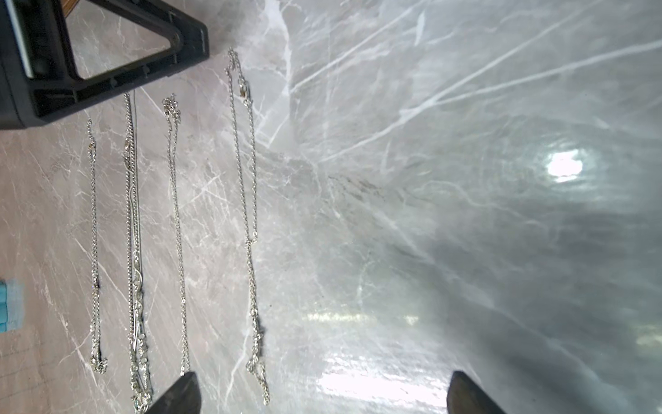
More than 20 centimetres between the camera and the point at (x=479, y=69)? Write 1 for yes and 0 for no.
0
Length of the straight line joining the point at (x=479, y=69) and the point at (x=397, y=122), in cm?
Around 3.3 centimetres
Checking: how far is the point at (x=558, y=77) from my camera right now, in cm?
Around 10.0 centimetres
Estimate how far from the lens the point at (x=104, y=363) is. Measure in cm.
Around 27.4 centimetres
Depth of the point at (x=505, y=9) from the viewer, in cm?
Around 10.7 centimetres
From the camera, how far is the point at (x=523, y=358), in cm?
Around 10.4 centimetres
